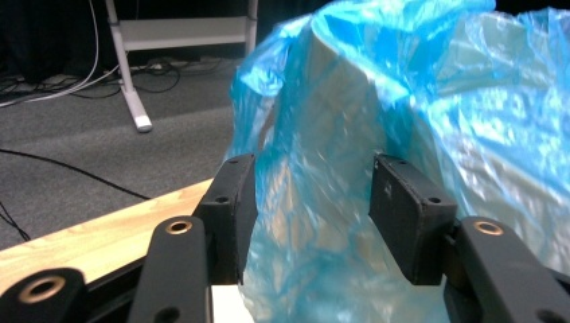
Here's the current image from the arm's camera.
What depth would a depth sensor at the camera report for the surface at (202, 85) (feet)? Roughly is fine.
=> approx. 6ft
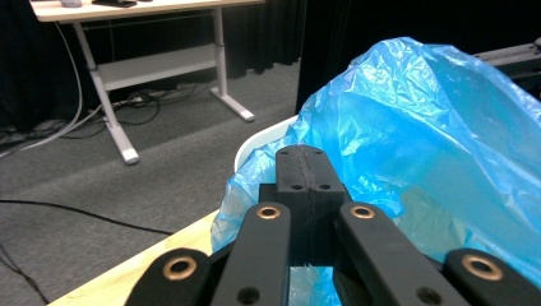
What depth would a depth sensor at the camera report for the surface at (188, 180) (feet)? Roughly is fine.
=> approx. 5ft
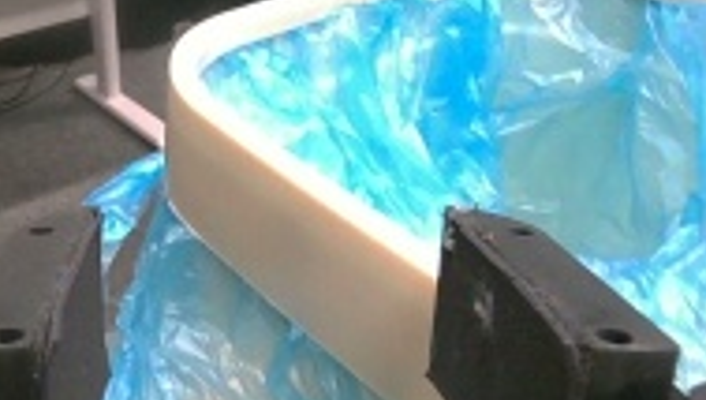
What depth would a depth sensor at the camera report for the surface at (494, 39) (feet)? Roughly is fine.
=> approx. 1ft
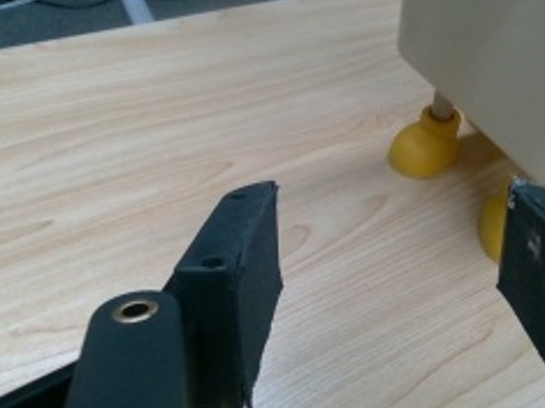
What depth would a depth sensor at the camera report for the surface at (105, 202) (feet)? Roughly is fine.
=> approx. 1ft
